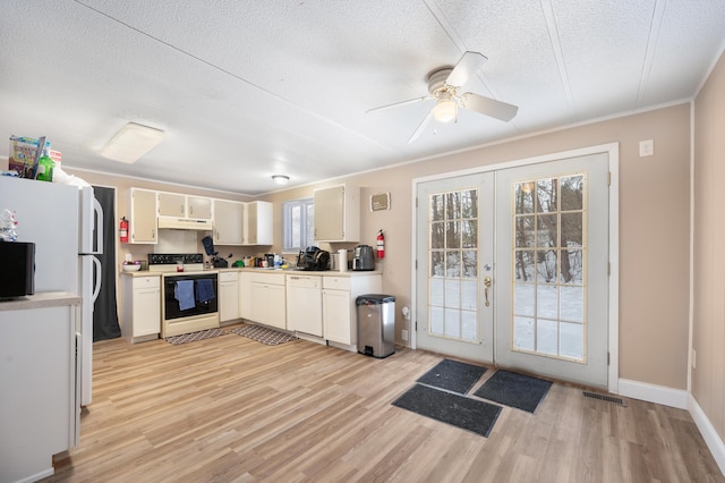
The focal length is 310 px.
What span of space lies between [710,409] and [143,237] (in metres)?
6.03

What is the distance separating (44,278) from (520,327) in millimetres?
3823

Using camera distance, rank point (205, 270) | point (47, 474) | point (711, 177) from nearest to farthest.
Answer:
point (47, 474)
point (711, 177)
point (205, 270)

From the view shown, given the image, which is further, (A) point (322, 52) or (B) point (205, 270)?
(B) point (205, 270)

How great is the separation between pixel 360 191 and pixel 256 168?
146 centimetres

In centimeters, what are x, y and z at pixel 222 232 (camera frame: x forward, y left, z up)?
(541, 241, 15)

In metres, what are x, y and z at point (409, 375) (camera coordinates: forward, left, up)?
(3.06, -0.46, -1.31)

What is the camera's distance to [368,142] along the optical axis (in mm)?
3314

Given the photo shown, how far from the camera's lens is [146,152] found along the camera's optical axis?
11.3ft

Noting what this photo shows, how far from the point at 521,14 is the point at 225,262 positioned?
532 centimetres

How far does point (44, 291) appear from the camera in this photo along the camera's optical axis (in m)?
1.98

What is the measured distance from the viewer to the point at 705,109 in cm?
212

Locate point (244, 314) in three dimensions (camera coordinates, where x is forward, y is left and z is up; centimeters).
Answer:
(521, 197, -121)

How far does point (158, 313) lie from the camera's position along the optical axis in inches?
172

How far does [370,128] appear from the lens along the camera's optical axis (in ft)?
9.64

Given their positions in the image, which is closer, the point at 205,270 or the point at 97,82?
the point at 97,82

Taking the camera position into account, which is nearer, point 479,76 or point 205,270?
point 479,76

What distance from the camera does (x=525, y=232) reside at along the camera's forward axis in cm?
309

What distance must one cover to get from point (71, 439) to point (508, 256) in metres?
3.52

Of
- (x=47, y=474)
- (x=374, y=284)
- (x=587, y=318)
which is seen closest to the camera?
(x=47, y=474)

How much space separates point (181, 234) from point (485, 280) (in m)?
4.68

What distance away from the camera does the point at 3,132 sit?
294 centimetres

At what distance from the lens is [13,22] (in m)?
1.55
